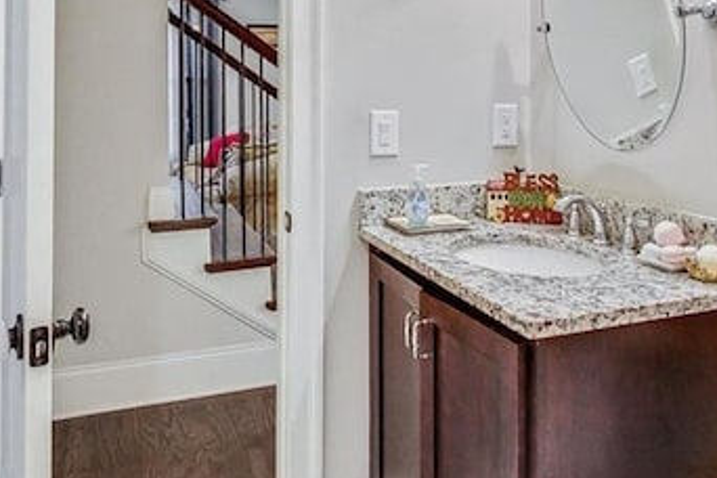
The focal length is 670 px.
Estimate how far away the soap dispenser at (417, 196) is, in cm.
182.7
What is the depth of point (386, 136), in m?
1.909
